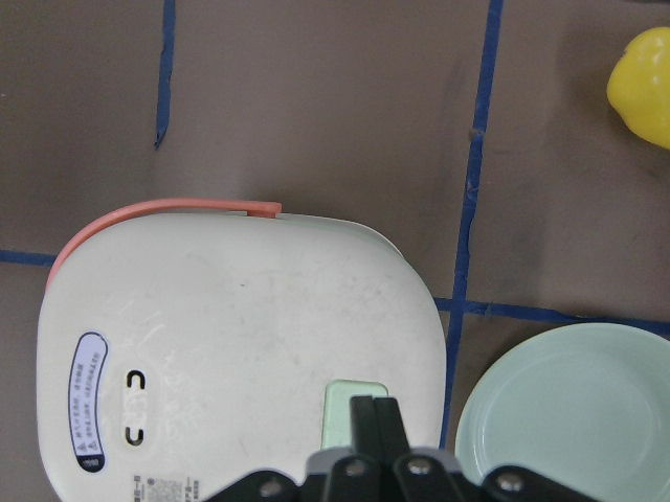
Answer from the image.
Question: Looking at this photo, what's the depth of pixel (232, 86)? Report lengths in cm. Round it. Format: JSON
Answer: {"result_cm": 37}

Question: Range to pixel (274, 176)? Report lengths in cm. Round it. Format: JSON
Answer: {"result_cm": 38}

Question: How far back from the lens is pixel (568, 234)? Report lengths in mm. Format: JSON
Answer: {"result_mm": 365}

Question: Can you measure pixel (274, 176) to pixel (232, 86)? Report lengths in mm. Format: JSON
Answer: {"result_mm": 76}

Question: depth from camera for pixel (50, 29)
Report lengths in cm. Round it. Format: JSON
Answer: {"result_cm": 38}

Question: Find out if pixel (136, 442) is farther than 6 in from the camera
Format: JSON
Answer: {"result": true}

